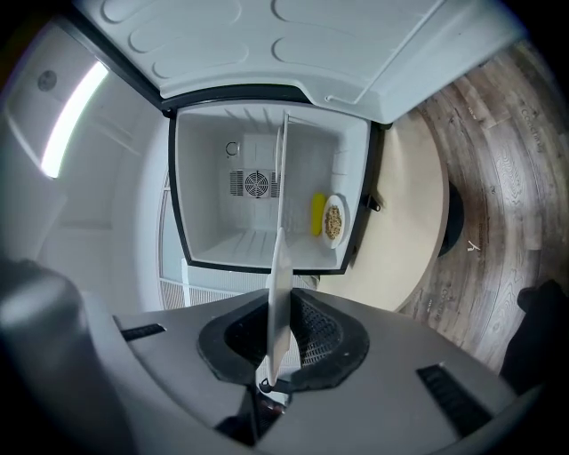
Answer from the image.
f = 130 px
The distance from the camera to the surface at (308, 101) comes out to 19.4 centimeters.
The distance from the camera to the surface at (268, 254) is 37.3 centimeters.
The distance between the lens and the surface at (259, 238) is 45.6 centimeters.
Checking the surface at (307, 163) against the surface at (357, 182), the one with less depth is the surface at (357, 182).
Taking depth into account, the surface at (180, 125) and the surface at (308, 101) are 26.8 centimeters apart.
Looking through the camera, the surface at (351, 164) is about 29.2 centimeters away.
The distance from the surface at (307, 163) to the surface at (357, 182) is 20.0 centimeters.
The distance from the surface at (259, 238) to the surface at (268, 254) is 10.0 centimeters.
